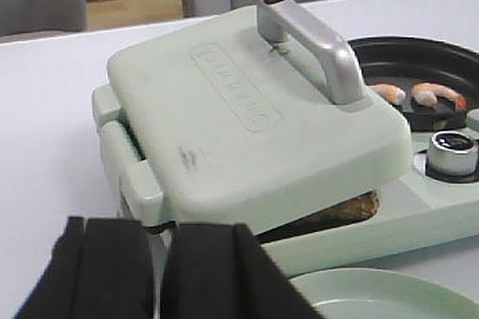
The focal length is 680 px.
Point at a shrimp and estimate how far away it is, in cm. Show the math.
Location: (427, 93)
Opposite edges: (411, 93), (463, 98)
Apparent size = √((463 − 411)² + (98 − 93)²) = 52 px
Physical size ≈ 4.4 cm
Distance from the camera = focal length × physical size / apparent size = 680 × 4.4 / 52 = 57.5 cm
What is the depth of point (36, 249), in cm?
53.5
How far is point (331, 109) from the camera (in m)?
0.463
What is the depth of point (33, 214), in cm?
57.5
